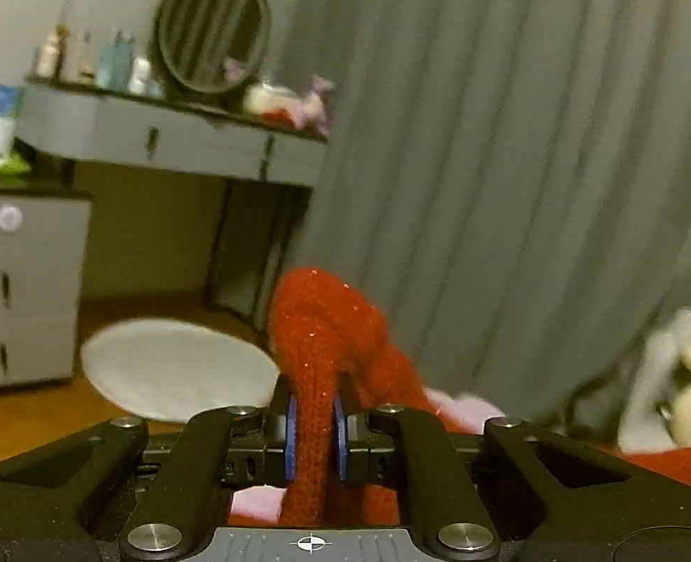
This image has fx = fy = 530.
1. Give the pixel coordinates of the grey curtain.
[518, 72]
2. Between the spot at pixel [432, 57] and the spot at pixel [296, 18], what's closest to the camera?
spot at pixel [432, 57]
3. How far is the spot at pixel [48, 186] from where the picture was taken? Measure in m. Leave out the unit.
1.02
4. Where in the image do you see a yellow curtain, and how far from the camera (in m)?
not in frame
